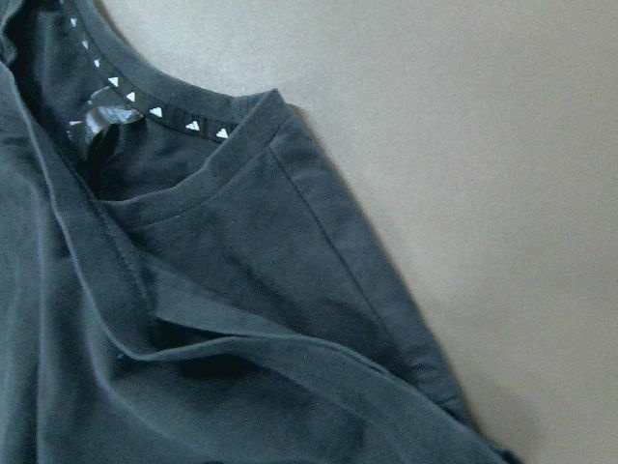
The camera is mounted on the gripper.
pixel (x=204, y=153) distance to camera (centimeters) = 22.3
camera range to pixel (x=315, y=244) (centimeters) = 19.3
pixel (x=140, y=200) ↔ pixel (x=204, y=153) distance (centimeters) = 3.8
depth at pixel (x=296, y=143) (centimeters) = 20.1
distance from pixel (x=315, y=244) to pixel (x=296, y=143) (centimeters) = 4.6
range pixel (x=223, y=293) to pixel (x=4, y=417) (centimeters) = 12.7
